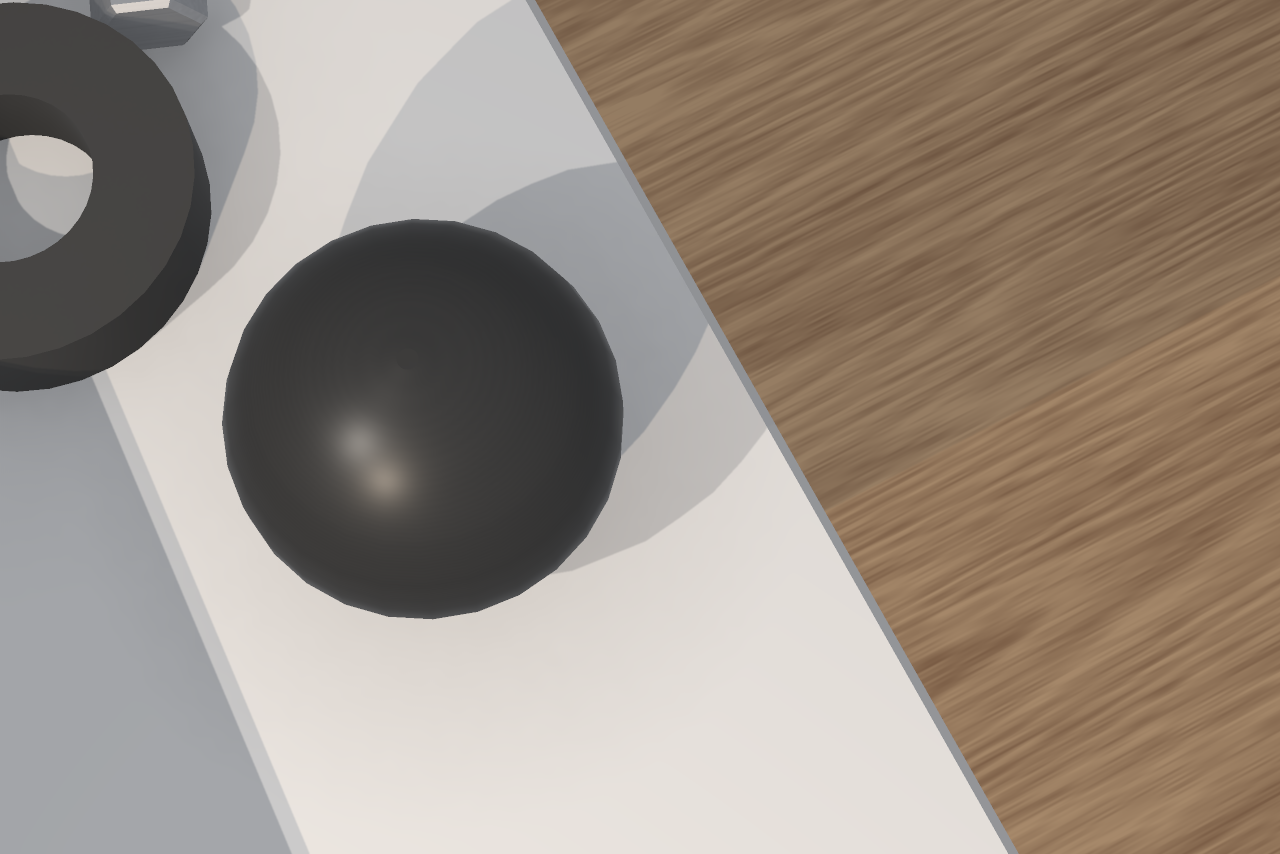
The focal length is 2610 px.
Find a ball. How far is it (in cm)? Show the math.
Location: (423, 419)
Edge pixels: (224, 408), (621, 430)
Apparent span = sqrt((621 - 224)^2 + (430 - 408)^2) = 398 px
True span: about 6.5 cm
Depth = focal length * true span / apparent span = 2610 * 6.5 / 398 = 42.6 cm
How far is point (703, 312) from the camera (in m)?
0.478
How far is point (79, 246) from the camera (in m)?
0.461
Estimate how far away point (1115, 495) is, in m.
1.415
